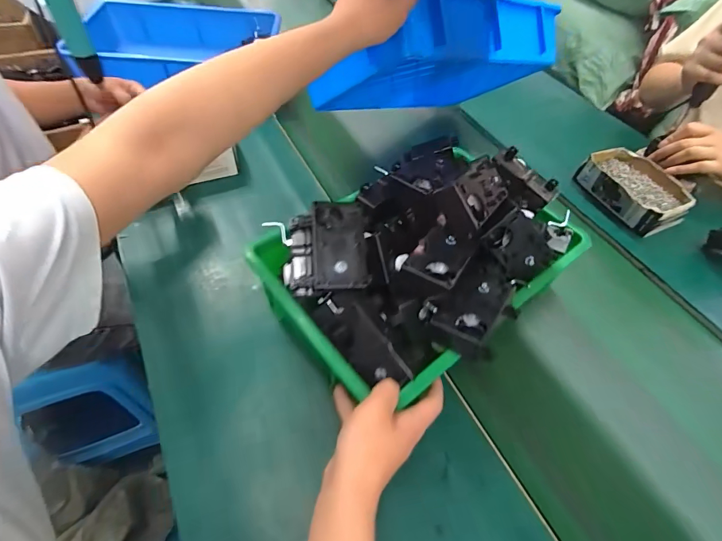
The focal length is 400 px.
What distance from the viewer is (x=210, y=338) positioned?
55.6 cm

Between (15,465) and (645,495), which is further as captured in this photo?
(645,495)

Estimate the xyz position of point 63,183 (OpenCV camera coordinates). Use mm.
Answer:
(-216, -64, 287)

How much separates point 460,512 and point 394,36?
1.856 feet

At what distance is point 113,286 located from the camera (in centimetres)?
71.0

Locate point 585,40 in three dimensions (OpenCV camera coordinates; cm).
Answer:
(89.2, -91.3, 157.0)

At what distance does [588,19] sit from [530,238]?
152.5 cm

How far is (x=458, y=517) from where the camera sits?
0.421 meters

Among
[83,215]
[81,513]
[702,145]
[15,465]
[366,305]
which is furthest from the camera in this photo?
[81,513]

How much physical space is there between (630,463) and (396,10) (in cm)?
61.1

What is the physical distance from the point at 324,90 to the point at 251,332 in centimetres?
37.1

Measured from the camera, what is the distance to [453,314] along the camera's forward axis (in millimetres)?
438

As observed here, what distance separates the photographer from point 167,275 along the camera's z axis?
58.8cm

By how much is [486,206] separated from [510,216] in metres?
0.039

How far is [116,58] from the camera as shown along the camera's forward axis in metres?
0.790

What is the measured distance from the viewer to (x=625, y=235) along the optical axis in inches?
28.32

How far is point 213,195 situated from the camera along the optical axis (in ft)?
2.315

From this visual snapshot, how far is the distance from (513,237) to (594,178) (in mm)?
373

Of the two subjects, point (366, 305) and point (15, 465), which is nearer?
point (15, 465)

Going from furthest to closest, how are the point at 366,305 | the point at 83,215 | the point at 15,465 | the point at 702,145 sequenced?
the point at 702,145 → the point at 366,305 → the point at 83,215 → the point at 15,465

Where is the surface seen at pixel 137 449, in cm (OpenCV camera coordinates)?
(-57.4, 46.1, 101.5)

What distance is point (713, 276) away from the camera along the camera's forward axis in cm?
67.7
